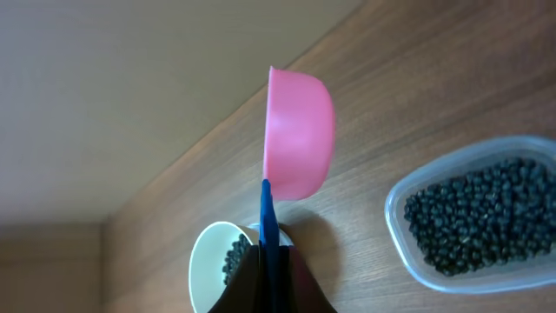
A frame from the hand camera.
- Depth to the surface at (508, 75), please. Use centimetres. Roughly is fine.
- about 31 cm
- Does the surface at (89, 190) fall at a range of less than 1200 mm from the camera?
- yes
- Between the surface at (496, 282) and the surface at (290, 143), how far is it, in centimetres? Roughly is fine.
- about 25 cm
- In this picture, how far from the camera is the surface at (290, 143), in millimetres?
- about 113 mm
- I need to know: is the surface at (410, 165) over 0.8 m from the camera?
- no
